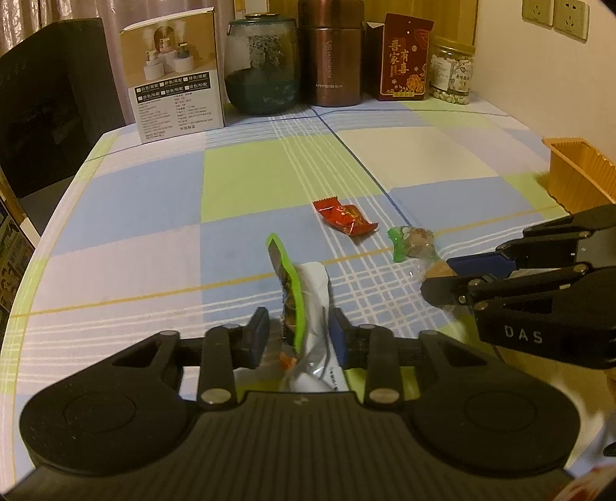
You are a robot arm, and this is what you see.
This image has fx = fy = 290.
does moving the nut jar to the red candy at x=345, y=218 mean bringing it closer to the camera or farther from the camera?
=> Closer
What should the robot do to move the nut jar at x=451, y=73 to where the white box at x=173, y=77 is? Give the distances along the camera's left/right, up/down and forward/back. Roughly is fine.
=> Left by 0.48 m; down by 0.12 m; back by 0.13 m
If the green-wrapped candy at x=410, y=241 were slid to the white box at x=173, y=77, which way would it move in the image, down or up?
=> Up
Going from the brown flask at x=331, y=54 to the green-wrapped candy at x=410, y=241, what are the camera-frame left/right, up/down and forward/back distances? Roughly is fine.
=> Right by 0.03 m; down by 0.30 m; back by 0.18 m
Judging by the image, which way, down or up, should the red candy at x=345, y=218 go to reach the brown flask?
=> Up
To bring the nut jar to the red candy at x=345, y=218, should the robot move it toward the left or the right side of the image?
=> Left
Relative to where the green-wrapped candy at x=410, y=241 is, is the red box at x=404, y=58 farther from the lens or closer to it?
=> Farther
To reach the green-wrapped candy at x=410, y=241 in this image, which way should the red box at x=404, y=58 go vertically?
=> Down
